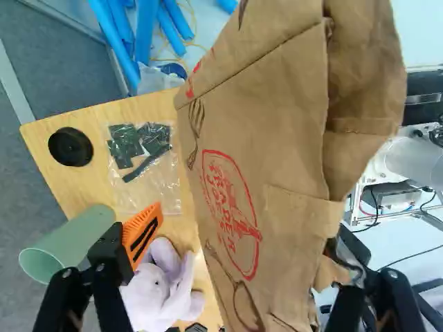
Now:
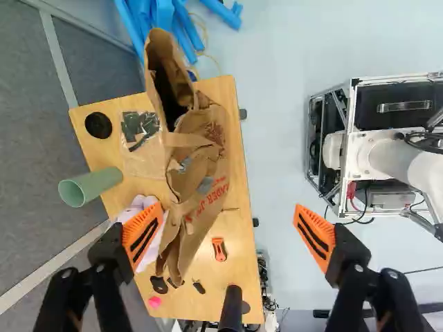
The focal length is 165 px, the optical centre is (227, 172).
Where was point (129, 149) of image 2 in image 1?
[123, 179]
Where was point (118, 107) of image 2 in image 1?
[101, 119]
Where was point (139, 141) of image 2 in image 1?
[138, 166]
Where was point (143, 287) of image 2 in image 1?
out of view
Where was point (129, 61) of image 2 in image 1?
[98, 52]
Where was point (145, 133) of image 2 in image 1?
[147, 154]
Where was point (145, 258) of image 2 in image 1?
[164, 326]
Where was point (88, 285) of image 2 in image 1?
on the gripper
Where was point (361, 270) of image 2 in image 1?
on the gripper
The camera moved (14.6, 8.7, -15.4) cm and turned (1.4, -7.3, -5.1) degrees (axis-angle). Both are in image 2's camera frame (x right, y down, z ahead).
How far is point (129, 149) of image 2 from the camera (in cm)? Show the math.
Same point in image 1: (123, 179)
Lens distortion: small
With the camera's turn undone = (123, 179) rotated by (-1.4, 7.3, 5.1) degrees = (150, 175)
Parallax in y = 175 - 149 = 26 px
Pixels from centre = 175 - 172 = 3 px
Depth = (focal length · move down - pixels from centre · move ahead) / parallax = (165 · 8.7 - 3 · (-15.4)) / 26 = (1435.5 - (-46.2)) / 26 = 1481.7 / 26 = 57.0 cm
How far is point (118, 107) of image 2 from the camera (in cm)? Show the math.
Same point in image 1: (101, 119)
Lens distortion: small
With the camera's turn undone = (101, 119) rotated by (-1.4, 7.3, 5.1) degrees = (137, 118)
Parallax in x = 137 - 118 = 19 px
Pixels from centre = 137 - 227 = -90 px
Depth = (focal length · move right - pixels from centre · move ahead) / parallax = (165 · 14.6 - (-90) · (-15.4)) / 19 = (2409 - 1386) / 19 = 1023 / 19 = 53.8 cm
